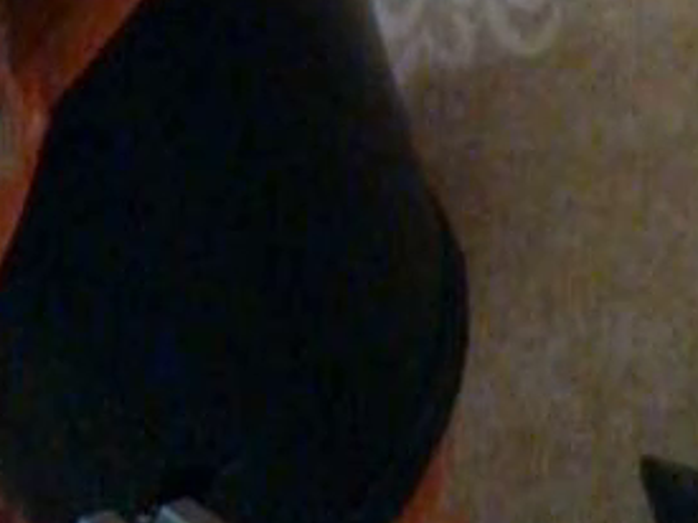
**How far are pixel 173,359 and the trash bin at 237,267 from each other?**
About 1.2 inches apart.

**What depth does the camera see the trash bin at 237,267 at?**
Estimated at 10.9 inches.

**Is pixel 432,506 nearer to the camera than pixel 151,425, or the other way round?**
Pixel 151,425 sits closer.

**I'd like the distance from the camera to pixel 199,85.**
Estimated at 9.7 inches.

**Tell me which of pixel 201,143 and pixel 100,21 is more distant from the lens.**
Pixel 201,143 is more distant.

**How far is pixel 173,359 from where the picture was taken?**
I'd say 11.0 inches.

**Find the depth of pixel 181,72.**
It's 9.5 inches away.

